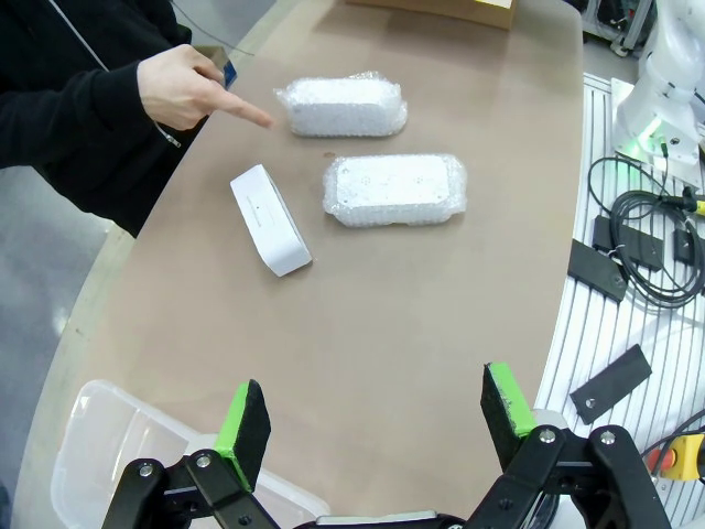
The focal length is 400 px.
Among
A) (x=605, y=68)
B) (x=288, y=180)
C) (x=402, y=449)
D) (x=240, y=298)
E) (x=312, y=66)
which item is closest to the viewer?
(x=402, y=449)

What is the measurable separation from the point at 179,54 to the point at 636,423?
0.836 meters

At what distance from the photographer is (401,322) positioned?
46.4cm

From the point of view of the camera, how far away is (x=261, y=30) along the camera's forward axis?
2129 mm

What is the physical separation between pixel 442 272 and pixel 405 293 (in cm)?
5.2

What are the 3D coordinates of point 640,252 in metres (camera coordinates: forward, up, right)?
(0.575, 0.030, 0.510)

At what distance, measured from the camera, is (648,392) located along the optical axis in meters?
0.510

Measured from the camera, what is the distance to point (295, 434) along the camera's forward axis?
43.4 centimetres

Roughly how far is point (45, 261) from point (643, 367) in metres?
2.368

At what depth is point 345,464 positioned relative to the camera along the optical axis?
41.6 cm

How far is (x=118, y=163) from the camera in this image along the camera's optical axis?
608mm

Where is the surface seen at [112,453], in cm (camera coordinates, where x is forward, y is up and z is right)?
(42.4, -24.3, -31.7)

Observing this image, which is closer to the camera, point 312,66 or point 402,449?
point 402,449

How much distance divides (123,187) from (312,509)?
24.76 inches

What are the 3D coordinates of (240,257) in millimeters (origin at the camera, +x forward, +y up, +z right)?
(522, 17, -149)

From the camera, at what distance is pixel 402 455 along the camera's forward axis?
41.2cm

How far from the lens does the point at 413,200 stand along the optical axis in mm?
459

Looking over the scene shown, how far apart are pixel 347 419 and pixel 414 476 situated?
102 mm

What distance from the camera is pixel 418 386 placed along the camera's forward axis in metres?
0.437

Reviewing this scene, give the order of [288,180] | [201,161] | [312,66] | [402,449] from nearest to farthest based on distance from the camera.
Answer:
[402,449] → [288,180] → [201,161] → [312,66]

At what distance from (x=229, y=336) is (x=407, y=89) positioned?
0.454 metres

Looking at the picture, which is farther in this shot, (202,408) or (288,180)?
(288,180)

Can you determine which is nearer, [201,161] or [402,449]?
[402,449]
